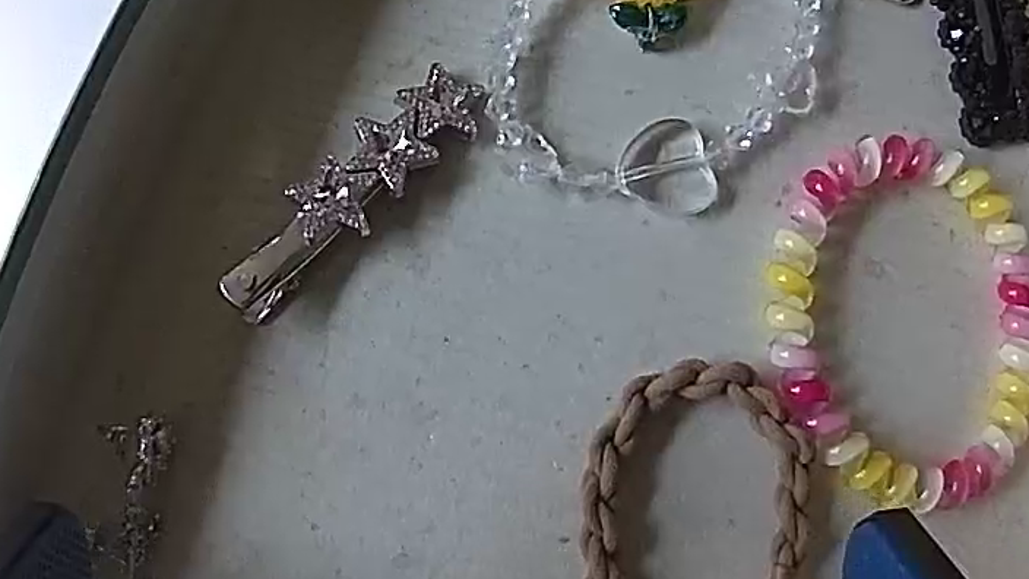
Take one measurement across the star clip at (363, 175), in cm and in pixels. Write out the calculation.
Actual size: about 6.2 cm
Edge pixels: (228, 303), (464, 81)
Size in the image = sqrt((464 - 228)^2 + (303 - 81)^2) = 324 px
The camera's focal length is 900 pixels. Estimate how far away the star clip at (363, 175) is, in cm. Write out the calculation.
Depth = focal length * actual size / size in the image = 900 * 6.2 / 324 = 17.2 cm
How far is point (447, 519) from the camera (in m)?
0.158
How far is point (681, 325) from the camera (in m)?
0.165
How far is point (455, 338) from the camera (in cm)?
16.6
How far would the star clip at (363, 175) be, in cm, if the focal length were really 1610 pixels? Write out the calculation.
Depth = focal length * actual size / size in the image = 1610 * 6.2 / 324 = 30.8 cm
